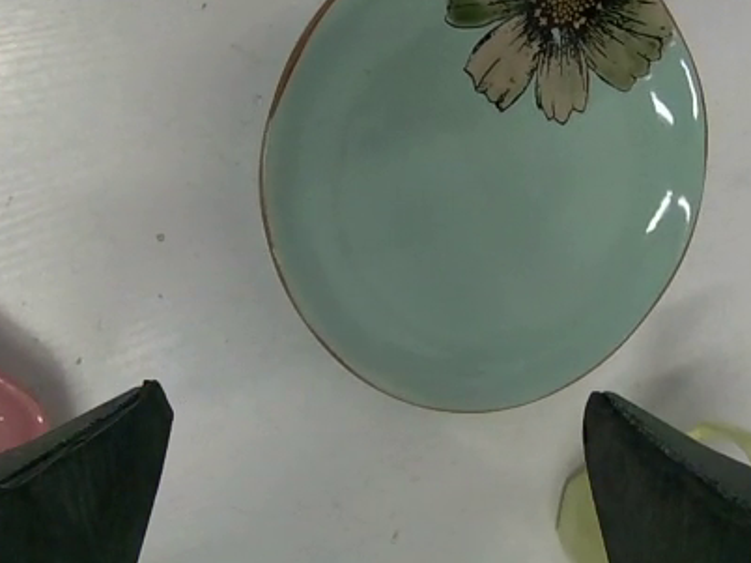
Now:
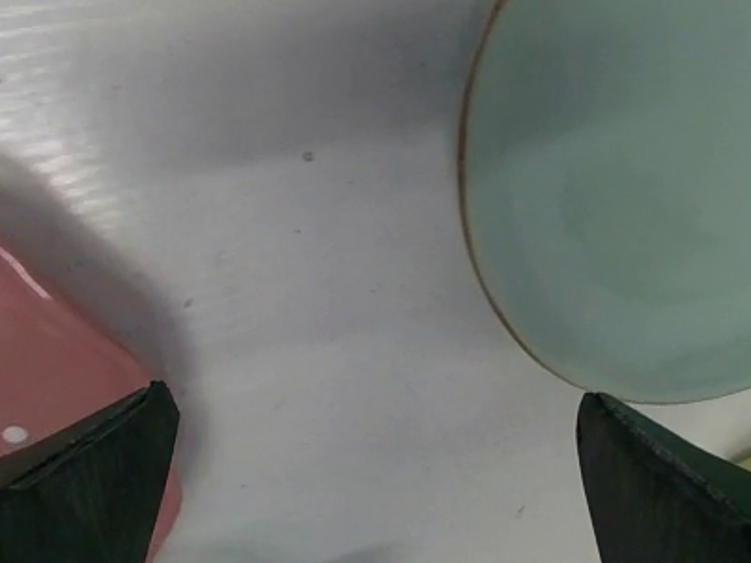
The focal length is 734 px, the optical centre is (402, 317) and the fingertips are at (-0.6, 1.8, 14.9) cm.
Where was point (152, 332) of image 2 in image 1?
[50, 389]
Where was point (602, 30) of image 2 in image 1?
[361, 128]
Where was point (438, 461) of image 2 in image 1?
[310, 491]
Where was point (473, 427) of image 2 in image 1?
[335, 457]
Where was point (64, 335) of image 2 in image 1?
out of view
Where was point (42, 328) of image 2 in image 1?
out of view
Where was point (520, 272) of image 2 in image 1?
[337, 312]
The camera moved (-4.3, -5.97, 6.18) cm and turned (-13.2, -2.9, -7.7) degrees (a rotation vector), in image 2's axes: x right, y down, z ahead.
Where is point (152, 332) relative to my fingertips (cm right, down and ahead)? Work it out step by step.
In image 1: (50, 389)
Lens distortion: small
Without the rotation = (50, 389) rotated by (13.2, 2.9, 7.7) degrees = (96, 175)
Shift in y = 175 − 332 = -157 px
Pixels from centre = 175 − 317 = -142 px
Depth = (focal length × move down − pixels from centre × move ahead) ÷ shift = (734 × (-5.97) − (-142) × 6.18) ÷ (-157) = (-4381.98 − (-877.56)) ÷ (-157) = -3504.42 ÷ (-157) = 22.3 cm
Right of the camera = (x − centre x) × depth ÷ focal length = (152 − 402) × 22.3 ÷ 734 = -7.6 cm
Down from the camera = (y − centre y) × depth ÷ focal length = (332 − 317) × 22.3 ÷ 734 = 0.5 cm
From the fingertips = (right, down, depth) − fingertips = (-7.6, 0.5, 22.3) − (-0.6, 1.8, 14.9) = (-7.0, -1.3, 7.4) cm
Would closing now pinch that exact spot? no
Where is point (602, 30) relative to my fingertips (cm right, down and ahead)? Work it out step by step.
In image 1: (361, 128)
Lens distortion: small
Without the rotation = (361, 128) rotated by (13.2, 2.9, 7.7) degrees = (436, -68)
Shift in x = 436 − 602 = -166 px
Pixels from centre = 436 − 402 = 34 px
Depth = (focal length × move right − pixels from centre × move ahead) ÷ shift = (734 × (-4.3) − 34 × 6.18) ÷ (-166) = (-3156.2 − 210.12) ÷ (-166) = -3366.32 ÷ (-166) = 20.3 cm
Right of the camera = (x − centre x) × depth ÷ focal length = (602 − 402) × 20.3 ÷ 734 = 5.5 cm
Down from the camera = (y − centre y) × depth ÷ focal length = (30 − 317) × 20.3 ÷ 734 = -7.9 cm
From the fingertips = (right, down, depth) − fingertips = (5.5, -7.9, 20.3) − (-0.6, 1.8, 14.9) = (6.1, -9.7, 5.4) cm
Would closing now pinch that exact spot? no
